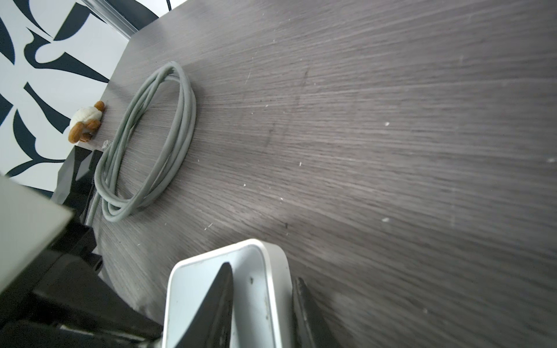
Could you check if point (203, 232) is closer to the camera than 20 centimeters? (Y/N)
Y

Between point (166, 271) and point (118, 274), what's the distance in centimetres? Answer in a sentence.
The distance of point (166, 271) from point (118, 274) is about 8.2 centimeters.

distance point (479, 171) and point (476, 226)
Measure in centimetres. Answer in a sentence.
Measured in 3D, the distance from point (479, 171) to point (476, 226) is 2.1 centimeters.

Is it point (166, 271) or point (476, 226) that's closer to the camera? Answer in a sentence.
Looking at point (166, 271) and point (476, 226), the camera sits closer to point (476, 226).

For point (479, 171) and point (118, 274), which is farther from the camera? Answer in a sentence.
When point (479, 171) and point (118, 274) are compared by camera distance, the farther is point (118, 274).

